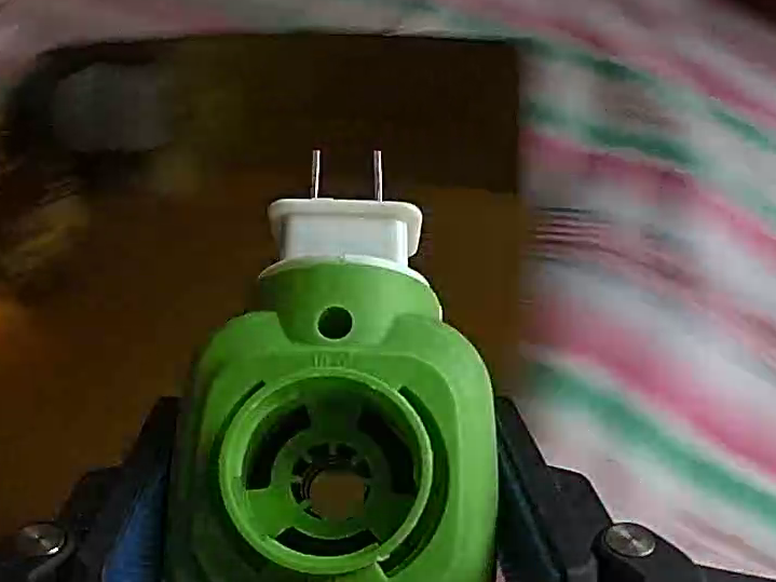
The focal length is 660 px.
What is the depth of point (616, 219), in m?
0.27
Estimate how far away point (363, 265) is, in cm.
9.8
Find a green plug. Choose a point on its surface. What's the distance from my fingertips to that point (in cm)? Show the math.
Where the fingertips would meet: at (337, 415), depth ≈ 12.9 cm
Green plug: at (331, 497), depth ≈ 9.3 cm
Ahead = object depth - fingertip depth = 9.3 - 12.9 = -3.6 cm
Right of the fingertips ≈ -0.1 cm
Down from the fingertips ≈ 0.3 cm
Total distance = √(ahead² + right² + down²) = √((-3.6)² + (-0.1)² + 0.3²) = 3.6 cm
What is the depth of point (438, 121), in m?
0.32
